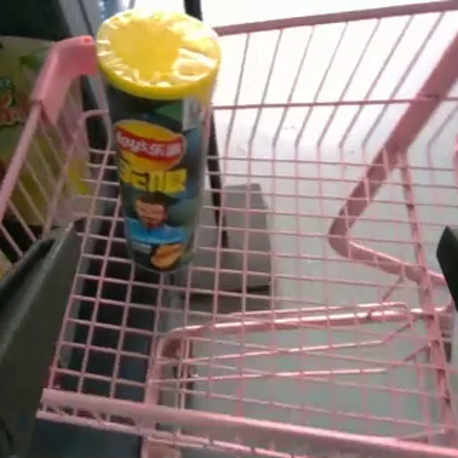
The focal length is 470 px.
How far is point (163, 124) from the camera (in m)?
0.270
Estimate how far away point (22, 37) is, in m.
0.459
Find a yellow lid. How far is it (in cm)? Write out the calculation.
Pixel: (157, 47)
Endpoints: (97, 54), (219, 54)
Apparent size = 219 − 97 = 122 px
Physical size ≈ 6.6 cm
Depth = focal length × physical size ÷ apparent size = 470 × 6.6 ÷ 122 = 25.4 cm
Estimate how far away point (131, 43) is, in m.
0.257
